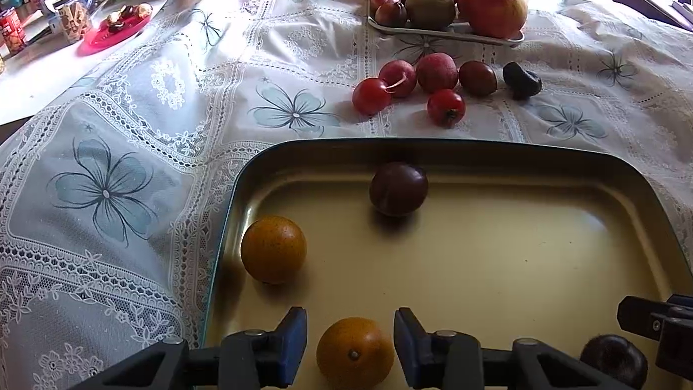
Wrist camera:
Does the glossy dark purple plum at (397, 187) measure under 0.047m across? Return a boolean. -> true
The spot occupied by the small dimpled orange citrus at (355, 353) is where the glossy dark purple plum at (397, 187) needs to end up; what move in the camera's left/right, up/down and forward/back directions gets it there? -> left 0.026m, down 0.083m, back 0.063m
